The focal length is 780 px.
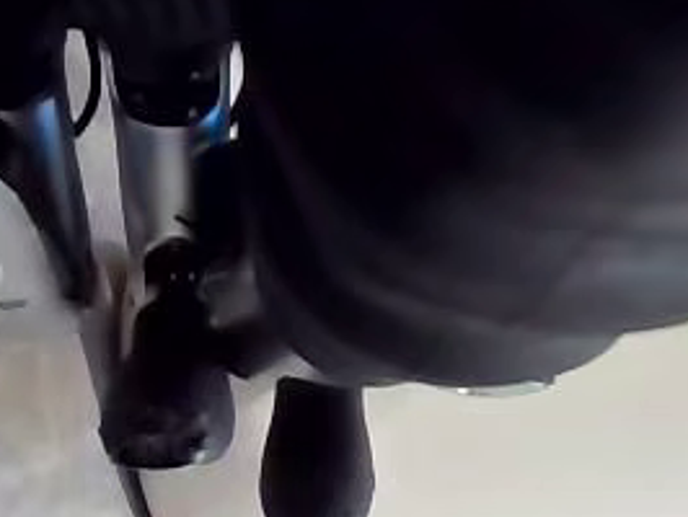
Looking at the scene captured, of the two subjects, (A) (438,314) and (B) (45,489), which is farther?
(B) (45,489)

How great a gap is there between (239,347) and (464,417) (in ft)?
0.189

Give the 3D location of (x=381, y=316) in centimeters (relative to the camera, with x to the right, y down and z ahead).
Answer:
(0.4, 0.6, 7.8)

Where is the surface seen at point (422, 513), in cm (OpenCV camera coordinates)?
(1.6, 5.1, 15.3)

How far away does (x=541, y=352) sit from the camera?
0.081 metres

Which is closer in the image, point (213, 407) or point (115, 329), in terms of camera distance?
point (213, 407)

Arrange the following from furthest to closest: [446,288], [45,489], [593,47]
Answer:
[45,489]
[446,288]
[593,47]

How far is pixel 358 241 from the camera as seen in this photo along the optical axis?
70 mm

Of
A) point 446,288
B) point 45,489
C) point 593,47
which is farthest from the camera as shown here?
point 45,489

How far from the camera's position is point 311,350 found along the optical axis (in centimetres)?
8.7

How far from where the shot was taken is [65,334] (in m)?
0.110

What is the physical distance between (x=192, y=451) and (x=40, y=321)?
0.027m

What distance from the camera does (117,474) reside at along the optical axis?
0.131m

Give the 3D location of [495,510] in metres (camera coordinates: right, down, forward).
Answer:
(0.030, 0.051, 0.154)

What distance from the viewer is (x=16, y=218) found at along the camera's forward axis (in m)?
0.088

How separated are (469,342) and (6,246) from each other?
5.4 cm

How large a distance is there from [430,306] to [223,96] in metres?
0.039

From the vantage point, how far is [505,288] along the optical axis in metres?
0.072

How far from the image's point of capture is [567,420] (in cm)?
14.6

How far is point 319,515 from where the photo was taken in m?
0.109

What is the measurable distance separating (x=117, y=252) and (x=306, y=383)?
0.049 metres

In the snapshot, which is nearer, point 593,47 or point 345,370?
point 593,47

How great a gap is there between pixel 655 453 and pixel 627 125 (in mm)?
112
